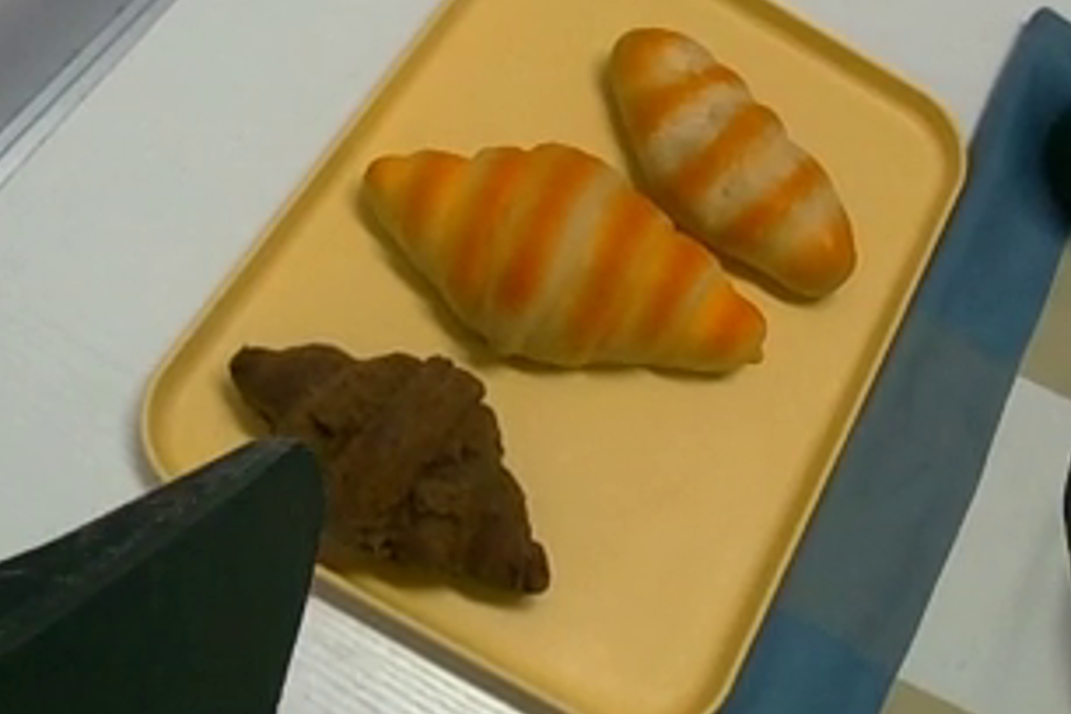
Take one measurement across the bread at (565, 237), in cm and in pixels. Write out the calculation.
Real size ≈ 7.8 cm
Edge pixels: (561, 365), (568, 148)
Size in pixels = √((568 − 561)² + (365 − 148)²) = 217 px
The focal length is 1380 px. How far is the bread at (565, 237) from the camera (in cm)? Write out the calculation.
Distance from the camera = focal length × real size ÷ size in pixels = 1380 × 7.8 ÷ 217 = 49.6 cm
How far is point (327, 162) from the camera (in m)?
0.502
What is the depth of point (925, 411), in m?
0.546
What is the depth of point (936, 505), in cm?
53.2
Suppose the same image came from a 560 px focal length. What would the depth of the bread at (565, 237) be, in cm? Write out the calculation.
Distance from the camera = focal length × real size ÷ size in pixels = 560 × 7.8 ÷ 217 = 20.1 cm
